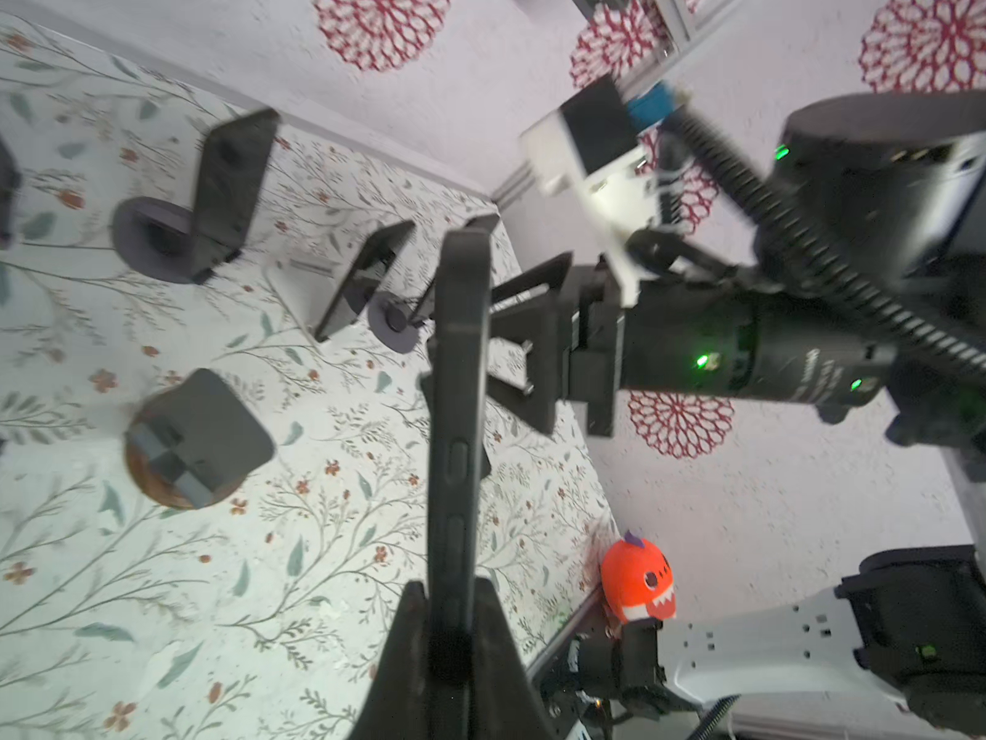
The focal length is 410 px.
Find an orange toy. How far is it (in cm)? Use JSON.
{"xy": [636, 571], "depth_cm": 61.8}
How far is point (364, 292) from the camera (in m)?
0.432
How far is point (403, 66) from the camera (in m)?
0.594
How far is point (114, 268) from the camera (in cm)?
34.6
